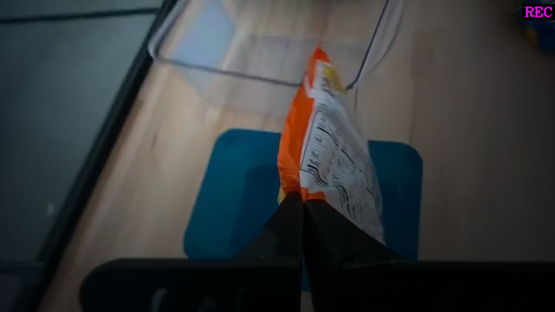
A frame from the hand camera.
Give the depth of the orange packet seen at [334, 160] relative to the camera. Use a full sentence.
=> The image puts the orange packet seen at [334, 160] at a depth of 121mm.
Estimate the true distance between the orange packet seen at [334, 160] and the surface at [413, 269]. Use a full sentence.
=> The distance separating the orange packet seen at [334, 160] and the surface at [413, 269] is roughly 86mm.
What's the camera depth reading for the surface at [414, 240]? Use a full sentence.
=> The camera sees the surface at [414, 240] at a depth of 212mm.
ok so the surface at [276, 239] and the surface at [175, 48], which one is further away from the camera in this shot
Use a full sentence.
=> Of the surface at [276, 239] and the surface at [175, 48], the one with the larger depth is the surface at [175, 48].
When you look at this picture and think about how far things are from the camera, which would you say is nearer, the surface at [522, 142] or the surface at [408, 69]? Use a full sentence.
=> Of the surface at [522, 142] and the surface at [408, 69], the lower depth value goes to the surface at [522, 142].
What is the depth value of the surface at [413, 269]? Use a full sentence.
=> The z-distance from the camera to the surface at [413, 269] is 35mm.
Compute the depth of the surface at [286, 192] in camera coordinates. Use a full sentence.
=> The depth of the surface at [286, 192] is 105mm.
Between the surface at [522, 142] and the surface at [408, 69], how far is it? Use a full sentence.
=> Measured in 3D, the distance from the surface at [408, 69] to the surface at [522, 142] is 134mm.
